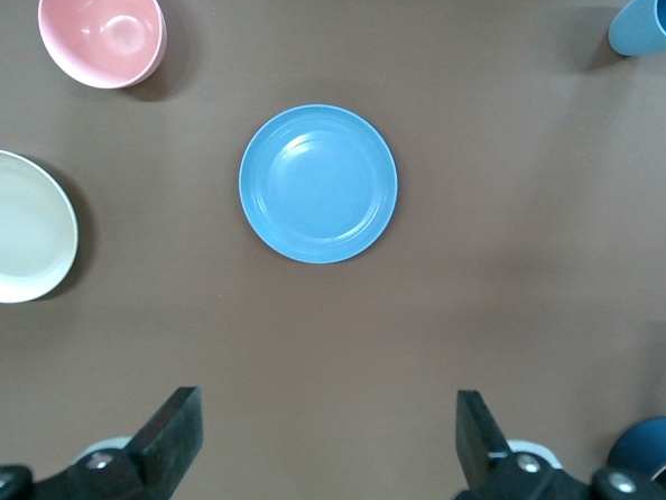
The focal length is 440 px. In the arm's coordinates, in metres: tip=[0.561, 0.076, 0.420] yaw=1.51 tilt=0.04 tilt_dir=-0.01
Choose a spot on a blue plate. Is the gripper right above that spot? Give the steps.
Blue plate: at (317, 173)
Where the gripper would land: (349, 240)
Gap right in the picture: about -0.039 m
Gap up in the picture: about 0.088 m
Picture right, in the arm's axes = (cos(yaw), sin(yaw)) = (cos(1.51), sin(1.51)) = (0.061, 0.998)
Picture up, in the arm's axes = (-sin(yaw), cos(yaw)) = (-0.998, 0.061)
Move = gap right * picture right + gap up * picture up = -0.039 * (0.061, 0.998) + 0.088 * (-0.998, 0.061) = (-0.090, -0.034) m
Target = tip + move = (0.561, 0.076) + (-0.090, -0.034) = (0.471, 0.042) m
Distance to move = sqrt((-0.090)^2 + (-0.034)^2) = 0.096 m
Lined up (within 0.02 m)? 0.096 >= 0.02, so no
